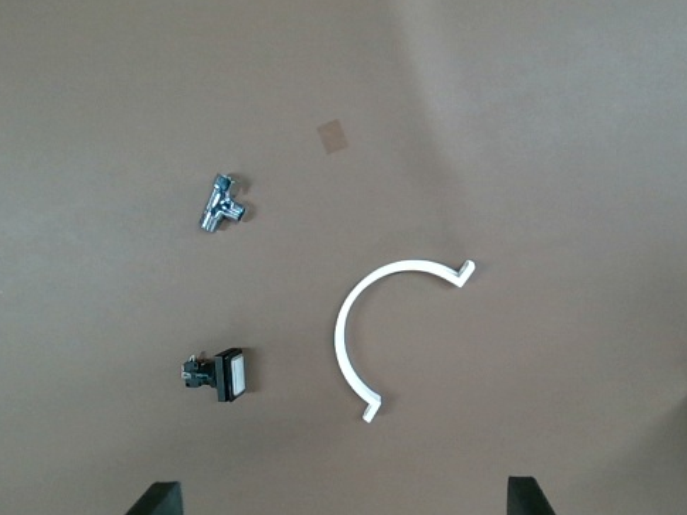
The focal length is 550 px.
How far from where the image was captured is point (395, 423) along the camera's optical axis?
1.920ft

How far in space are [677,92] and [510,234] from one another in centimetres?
21.6

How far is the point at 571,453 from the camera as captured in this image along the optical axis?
569 millimetres

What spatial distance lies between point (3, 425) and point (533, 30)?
0.708 meters

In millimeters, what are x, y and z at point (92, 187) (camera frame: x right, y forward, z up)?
(-262, 597, 73)

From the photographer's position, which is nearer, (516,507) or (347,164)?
(516,507)

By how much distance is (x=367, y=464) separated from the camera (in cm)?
59.2

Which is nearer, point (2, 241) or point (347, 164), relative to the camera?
point (347, 164)

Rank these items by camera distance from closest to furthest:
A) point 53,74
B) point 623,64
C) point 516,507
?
point 516,507 < point 623,64 < point 53,74

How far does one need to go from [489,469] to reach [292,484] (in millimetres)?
218

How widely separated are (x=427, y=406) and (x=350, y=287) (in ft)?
0.501

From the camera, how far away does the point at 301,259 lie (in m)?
0.581

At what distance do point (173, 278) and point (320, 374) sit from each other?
187mm

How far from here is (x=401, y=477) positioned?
58.9cm

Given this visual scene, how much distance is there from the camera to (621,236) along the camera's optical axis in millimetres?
547

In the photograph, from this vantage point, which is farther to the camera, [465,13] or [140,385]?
[140,385]

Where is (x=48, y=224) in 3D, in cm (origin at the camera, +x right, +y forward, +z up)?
(-31.2, 60.5, 3.5)

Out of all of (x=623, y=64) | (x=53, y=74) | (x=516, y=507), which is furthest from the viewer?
(x=53, y=74)

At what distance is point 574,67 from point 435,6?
151mm

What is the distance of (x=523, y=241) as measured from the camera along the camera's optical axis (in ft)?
1.828

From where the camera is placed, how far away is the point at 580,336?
1.833 ft

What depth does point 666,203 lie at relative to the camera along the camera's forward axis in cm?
54.0

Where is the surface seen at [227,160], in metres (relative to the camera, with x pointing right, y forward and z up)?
(-0.119, 0.581, 0.099)
